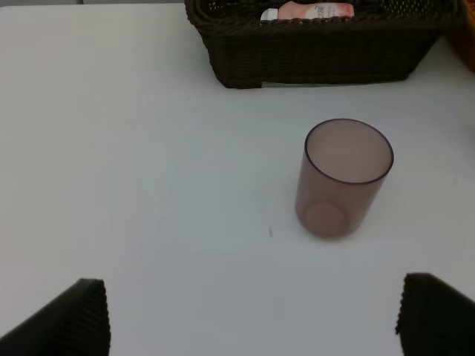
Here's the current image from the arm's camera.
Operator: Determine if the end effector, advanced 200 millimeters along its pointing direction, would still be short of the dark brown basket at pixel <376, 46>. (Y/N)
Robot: Y
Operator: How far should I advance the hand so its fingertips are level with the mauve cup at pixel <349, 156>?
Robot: Looks like 263 millimeters.
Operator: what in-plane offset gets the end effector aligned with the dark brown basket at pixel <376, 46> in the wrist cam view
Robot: Move 145 millimeters to the right and 18 millimeters up to align with the dark brown basket at pixel <376, 46>.
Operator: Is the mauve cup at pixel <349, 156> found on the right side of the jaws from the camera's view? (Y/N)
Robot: Y
